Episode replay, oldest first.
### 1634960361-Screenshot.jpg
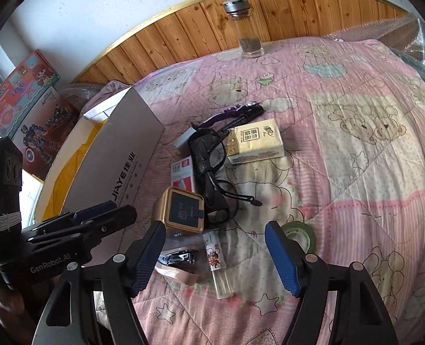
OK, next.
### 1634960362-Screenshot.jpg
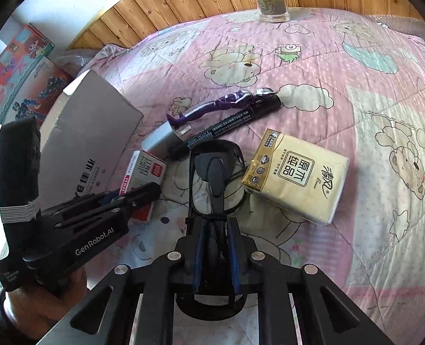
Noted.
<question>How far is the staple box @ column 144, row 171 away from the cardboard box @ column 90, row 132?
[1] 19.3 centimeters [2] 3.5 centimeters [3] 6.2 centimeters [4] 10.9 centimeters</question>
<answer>4</answer>
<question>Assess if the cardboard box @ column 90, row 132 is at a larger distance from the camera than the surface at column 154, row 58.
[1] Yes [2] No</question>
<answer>2</answer>
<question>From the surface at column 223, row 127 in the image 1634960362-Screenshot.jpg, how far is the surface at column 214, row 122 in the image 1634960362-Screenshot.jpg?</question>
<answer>2.3 centimeters.</answer>
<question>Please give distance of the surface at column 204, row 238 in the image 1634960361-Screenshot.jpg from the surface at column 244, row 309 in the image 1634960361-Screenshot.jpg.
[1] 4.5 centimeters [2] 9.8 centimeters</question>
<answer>2</answer>
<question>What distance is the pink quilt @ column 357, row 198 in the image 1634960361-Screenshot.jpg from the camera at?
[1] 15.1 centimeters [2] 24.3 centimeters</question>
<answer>1</answer>
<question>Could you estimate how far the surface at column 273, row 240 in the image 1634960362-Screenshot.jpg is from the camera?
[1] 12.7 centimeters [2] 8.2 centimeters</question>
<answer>1</answer>
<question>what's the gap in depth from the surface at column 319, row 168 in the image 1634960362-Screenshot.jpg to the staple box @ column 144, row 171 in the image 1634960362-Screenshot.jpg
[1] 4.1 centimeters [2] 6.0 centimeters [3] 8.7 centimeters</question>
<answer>2</answer>
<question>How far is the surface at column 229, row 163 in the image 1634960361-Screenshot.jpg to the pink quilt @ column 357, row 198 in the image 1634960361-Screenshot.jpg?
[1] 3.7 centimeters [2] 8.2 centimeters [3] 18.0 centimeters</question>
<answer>3</answer>
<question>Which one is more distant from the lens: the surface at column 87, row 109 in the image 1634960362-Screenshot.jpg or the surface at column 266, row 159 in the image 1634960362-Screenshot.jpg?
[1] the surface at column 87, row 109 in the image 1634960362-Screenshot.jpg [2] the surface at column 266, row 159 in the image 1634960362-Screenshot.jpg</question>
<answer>1</answer>
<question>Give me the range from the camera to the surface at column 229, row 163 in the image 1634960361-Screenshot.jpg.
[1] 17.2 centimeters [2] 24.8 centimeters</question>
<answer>2</answer>
